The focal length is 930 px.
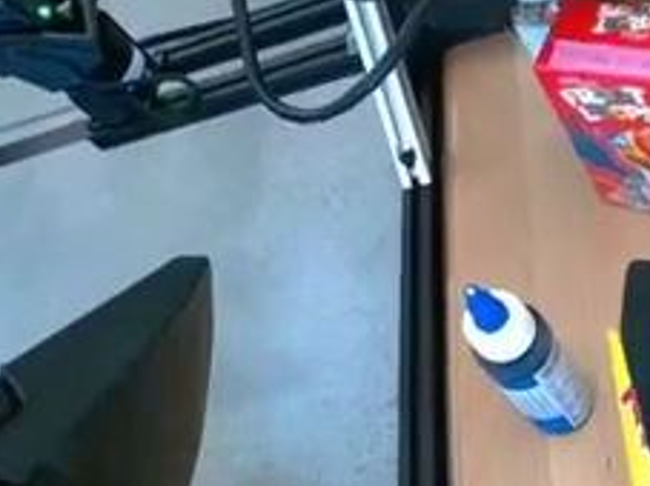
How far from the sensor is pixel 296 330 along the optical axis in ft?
5.427

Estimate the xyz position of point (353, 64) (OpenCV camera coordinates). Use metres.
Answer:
(0.020, -0.123, 0.628)

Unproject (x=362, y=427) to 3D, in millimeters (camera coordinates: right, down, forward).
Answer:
(60, 285, 1500)

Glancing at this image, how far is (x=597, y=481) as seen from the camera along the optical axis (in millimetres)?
436

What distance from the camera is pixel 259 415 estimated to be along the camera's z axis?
1609mm

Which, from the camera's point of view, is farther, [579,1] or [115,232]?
[115,232]

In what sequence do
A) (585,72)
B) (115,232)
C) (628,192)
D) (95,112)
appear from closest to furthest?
1. (585,72)
2. (628,192)
3. (95,112)
4. (115,232)

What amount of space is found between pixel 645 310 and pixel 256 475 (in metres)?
1.509

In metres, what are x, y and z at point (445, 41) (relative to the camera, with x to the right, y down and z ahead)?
(0.081, -0.136, 0.612)

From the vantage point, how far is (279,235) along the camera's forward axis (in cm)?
178.3

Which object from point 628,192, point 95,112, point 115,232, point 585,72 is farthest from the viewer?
point 115,232

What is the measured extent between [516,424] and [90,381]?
41.6 cm

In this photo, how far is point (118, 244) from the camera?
1.995 meters

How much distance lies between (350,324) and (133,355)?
5.021 ft

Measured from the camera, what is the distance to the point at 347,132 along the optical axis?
182.3cm

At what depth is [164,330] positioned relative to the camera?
0.285 feet

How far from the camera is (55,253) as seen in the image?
2079 millimetres

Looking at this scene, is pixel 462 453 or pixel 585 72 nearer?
pixel 585 72

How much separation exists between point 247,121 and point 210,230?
266 millimetres

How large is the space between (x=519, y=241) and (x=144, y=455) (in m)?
0.453

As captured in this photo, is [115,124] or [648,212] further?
[115,124]

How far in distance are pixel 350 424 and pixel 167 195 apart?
72.3 cm

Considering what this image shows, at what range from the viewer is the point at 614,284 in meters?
0.477
